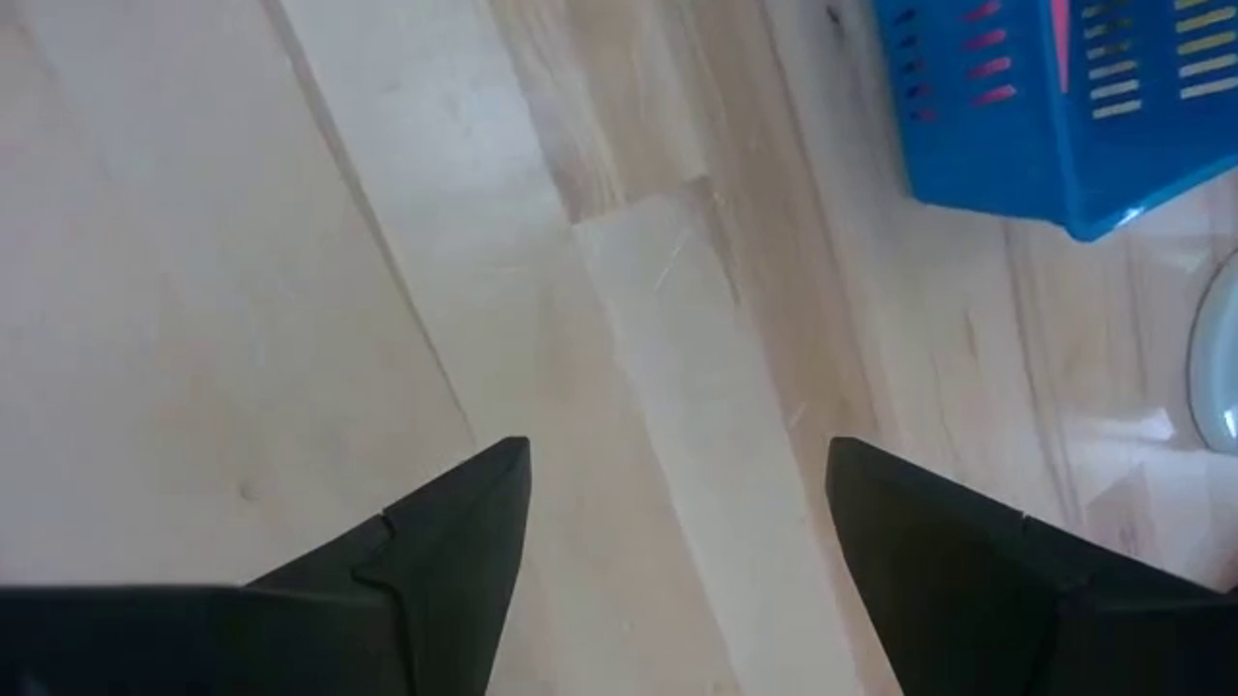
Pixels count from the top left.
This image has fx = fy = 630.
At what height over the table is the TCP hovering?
6.3cm
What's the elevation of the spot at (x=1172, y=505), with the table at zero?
0.0cm
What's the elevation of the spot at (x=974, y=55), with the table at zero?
3.7cm
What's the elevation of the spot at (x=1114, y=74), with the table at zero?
1.8cm
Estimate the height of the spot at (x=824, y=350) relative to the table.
0.0cm
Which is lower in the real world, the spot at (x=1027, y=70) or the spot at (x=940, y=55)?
the spot at (x=940, y=55)
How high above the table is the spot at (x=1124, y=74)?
2.1cm
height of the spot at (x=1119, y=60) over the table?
2.0cm
